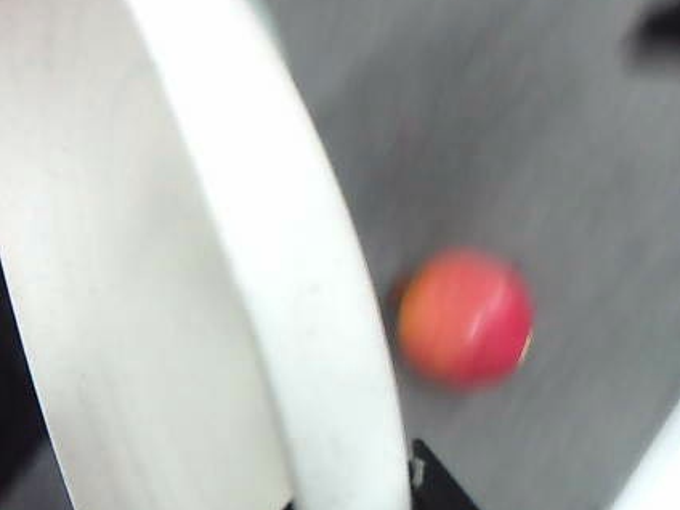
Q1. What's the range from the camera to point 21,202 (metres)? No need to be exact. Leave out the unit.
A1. 0.21

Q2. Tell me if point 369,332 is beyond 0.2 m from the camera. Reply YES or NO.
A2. NO

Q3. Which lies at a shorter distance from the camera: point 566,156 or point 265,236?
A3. point 265,236

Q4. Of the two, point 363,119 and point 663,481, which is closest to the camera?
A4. point 663,481

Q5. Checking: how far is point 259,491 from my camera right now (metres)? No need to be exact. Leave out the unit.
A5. 0.16

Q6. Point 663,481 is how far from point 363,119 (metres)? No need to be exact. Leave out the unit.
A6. 0.31

